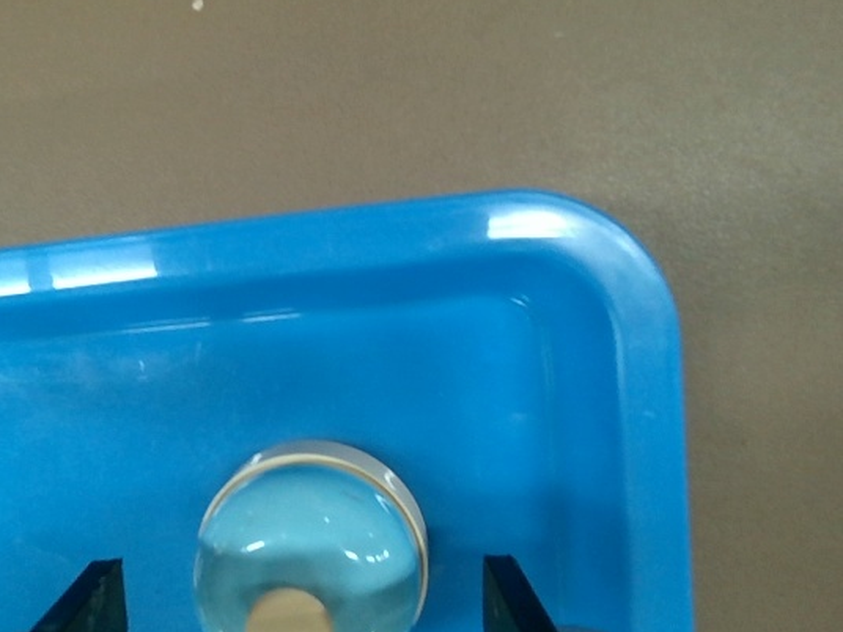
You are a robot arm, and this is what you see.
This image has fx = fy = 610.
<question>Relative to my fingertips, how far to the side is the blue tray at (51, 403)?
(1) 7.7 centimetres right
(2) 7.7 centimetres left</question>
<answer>(2) 7.7 centimetres left</answer>
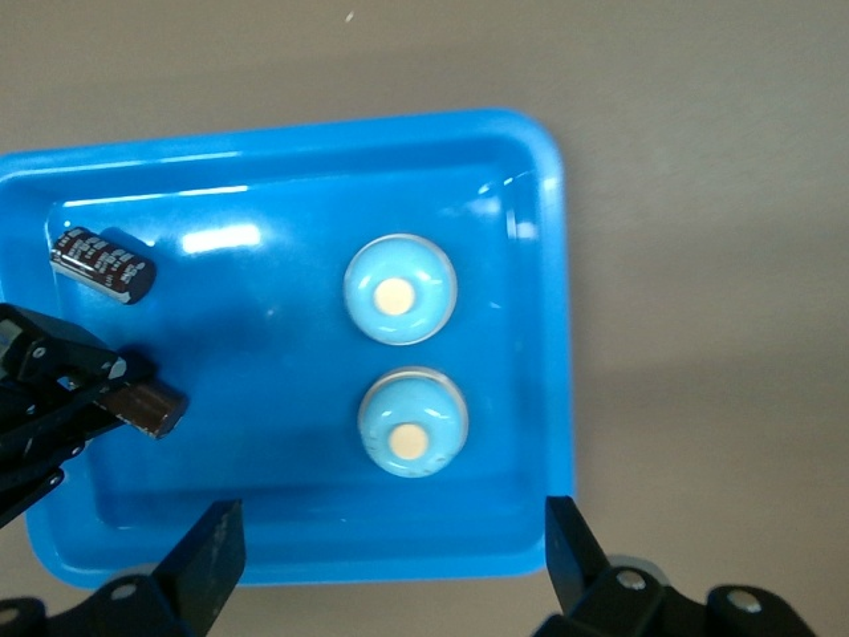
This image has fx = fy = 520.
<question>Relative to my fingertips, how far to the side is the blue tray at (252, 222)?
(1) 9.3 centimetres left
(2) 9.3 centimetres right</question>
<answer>(1) 9.3 centimetres left</answer>
